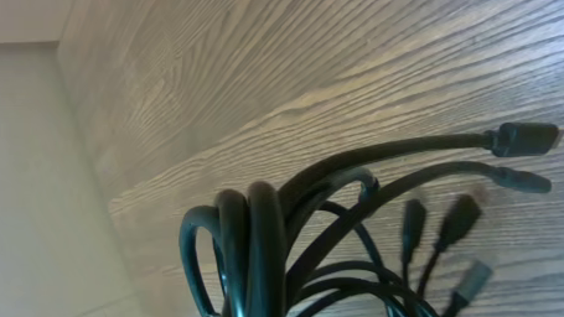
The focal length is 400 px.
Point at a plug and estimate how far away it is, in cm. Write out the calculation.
Pixel: (522, 138)
Edges: (524, 123), (524, 155)
Size in the image = 155 − 123 = 32 px
Real size ≈ 2.0 cm
Distance from the camera = focal length × real size / size in the image = 400 × 2.0 / 32 = 25.0 cm
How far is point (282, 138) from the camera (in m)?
0.42
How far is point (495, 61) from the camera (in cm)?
25.0
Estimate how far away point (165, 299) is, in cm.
82.4
